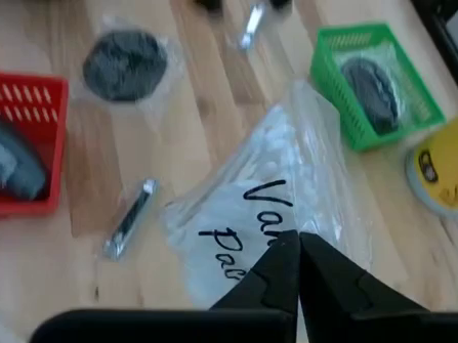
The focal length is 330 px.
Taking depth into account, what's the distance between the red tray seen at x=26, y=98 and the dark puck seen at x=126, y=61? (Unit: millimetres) 107 millimetres
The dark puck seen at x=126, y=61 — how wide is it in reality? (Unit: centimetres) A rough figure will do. 8 centimetres
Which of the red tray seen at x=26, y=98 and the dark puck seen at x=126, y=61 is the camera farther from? the dark puck
